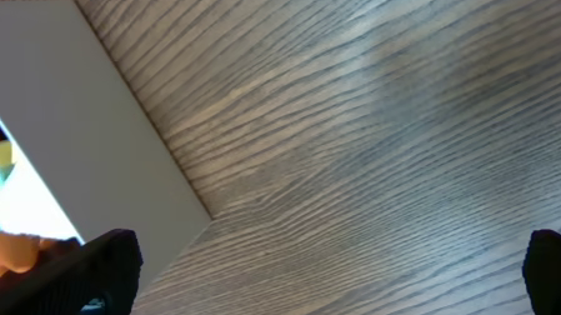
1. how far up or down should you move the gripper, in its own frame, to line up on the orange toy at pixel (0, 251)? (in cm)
Down by 14.9cm
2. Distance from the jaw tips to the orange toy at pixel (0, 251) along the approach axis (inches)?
About 5.9in
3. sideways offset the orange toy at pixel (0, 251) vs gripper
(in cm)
Left by 24.0cm
